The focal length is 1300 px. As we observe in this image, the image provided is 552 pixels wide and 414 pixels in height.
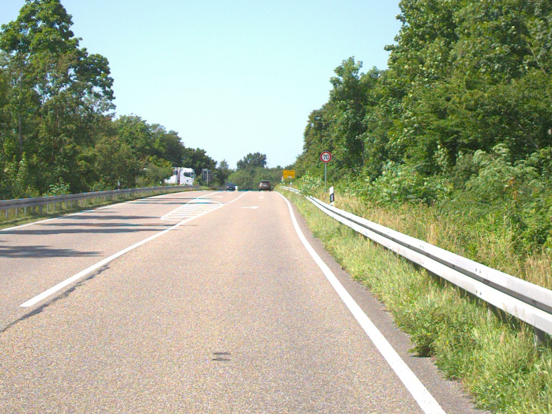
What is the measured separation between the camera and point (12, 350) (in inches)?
452

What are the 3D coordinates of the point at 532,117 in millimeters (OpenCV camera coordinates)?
(8802, -3057, 44849)

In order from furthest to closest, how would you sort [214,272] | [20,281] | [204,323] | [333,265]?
[333,265]
[214,272]
[20,281]
[204,323]

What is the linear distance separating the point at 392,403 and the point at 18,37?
71537mm

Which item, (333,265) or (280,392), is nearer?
(280,392)

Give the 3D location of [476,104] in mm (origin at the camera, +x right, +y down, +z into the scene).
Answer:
(6663, -3374, 43397)

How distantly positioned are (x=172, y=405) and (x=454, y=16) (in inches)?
2246

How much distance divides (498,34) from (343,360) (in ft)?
142

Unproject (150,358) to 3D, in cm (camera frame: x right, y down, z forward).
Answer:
(-106, 127, 1107)

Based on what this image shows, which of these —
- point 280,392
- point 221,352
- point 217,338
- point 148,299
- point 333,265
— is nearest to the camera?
point 280,392

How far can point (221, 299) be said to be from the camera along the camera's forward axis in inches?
644

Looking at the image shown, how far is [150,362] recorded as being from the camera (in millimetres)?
10842

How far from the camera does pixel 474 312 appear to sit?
11945mm

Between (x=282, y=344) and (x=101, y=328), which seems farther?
(x=101, y=328)

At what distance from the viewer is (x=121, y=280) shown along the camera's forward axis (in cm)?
1892

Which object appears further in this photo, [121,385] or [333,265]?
[333,265]

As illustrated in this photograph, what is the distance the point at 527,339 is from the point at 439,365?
1567 mm

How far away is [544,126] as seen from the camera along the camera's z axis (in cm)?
4515

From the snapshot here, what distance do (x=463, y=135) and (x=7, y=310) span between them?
35499 millimetres

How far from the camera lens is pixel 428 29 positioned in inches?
2599

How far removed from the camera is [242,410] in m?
8.69

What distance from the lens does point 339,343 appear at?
1218 centimetres

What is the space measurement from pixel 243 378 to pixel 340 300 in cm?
642
